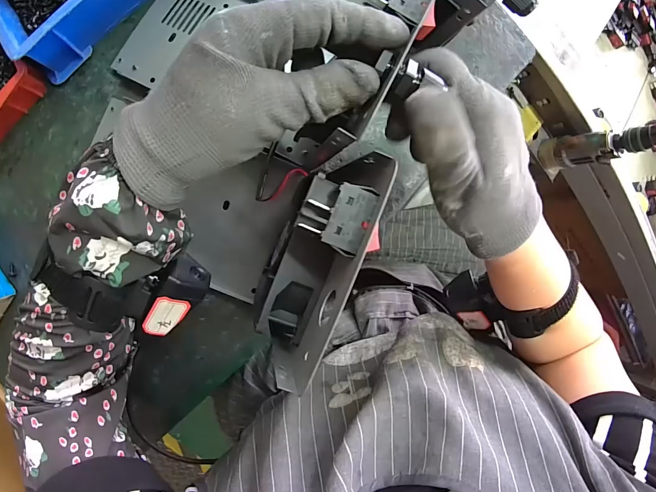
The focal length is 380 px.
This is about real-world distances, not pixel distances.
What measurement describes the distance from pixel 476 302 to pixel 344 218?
187 millimetres

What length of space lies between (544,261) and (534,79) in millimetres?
301

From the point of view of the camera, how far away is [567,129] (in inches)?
16.26

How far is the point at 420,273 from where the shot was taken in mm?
438

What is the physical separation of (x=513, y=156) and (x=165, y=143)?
0.568ft

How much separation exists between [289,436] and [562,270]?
225 millimetres

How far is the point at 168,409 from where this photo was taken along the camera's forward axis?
12.15 inches

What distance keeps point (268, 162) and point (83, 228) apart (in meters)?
0.16

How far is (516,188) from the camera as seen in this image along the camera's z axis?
0.19 m

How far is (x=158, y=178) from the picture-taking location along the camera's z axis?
0.513ft

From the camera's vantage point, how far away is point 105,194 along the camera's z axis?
0.15 m

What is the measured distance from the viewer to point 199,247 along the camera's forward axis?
0.973 ft

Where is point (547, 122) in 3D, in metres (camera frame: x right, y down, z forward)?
(0.301, -0.162, 0.434)

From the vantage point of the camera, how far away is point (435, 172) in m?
0.17

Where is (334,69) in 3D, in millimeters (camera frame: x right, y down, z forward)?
(3, -77, 152)

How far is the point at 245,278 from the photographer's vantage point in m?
0.31

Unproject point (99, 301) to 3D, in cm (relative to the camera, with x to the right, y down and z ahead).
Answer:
(-12.5, 3.3, 18.0)
